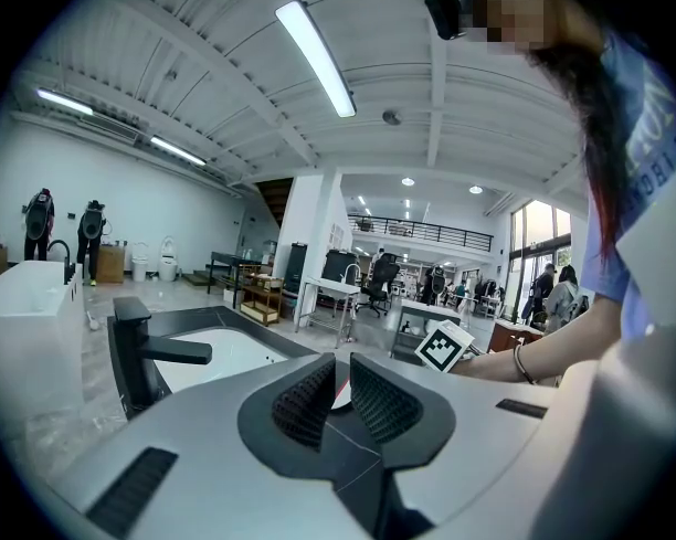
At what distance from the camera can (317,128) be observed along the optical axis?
6.468 ft

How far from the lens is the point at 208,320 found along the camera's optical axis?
21.29 inches

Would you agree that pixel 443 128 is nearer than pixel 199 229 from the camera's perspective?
Yes

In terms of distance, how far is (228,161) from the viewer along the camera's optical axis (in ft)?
9.667

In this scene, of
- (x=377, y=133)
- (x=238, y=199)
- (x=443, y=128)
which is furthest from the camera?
(x=238, y=199)

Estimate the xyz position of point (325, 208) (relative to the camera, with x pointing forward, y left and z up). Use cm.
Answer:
(256.0, 20.3, 98.5)

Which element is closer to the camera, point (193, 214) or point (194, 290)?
point (194, 290)

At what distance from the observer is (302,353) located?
49.0cm

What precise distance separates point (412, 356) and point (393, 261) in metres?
1.634

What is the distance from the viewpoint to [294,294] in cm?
288.6

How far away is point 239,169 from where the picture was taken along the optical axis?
319.1 cm

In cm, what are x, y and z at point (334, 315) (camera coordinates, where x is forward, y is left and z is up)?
(241.3, 5.8, -67.0)

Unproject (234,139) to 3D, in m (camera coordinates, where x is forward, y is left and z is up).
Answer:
(2.270, 1.855, 2.337)

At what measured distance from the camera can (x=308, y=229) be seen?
11.213ft

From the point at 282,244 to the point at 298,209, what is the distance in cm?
79.5

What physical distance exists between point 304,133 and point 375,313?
3.298 meters

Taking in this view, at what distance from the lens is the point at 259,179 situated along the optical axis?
3.414 meters

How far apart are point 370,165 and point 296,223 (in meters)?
1.749

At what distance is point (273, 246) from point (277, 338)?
3978 millimetres

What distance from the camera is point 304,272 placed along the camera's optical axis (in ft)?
8.461

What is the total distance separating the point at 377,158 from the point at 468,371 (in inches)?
112.18

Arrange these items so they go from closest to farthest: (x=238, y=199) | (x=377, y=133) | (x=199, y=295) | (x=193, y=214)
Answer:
(x=377, y=133) → (x=199, y=295) → (x=193, y=214) → (x=238, y=199)
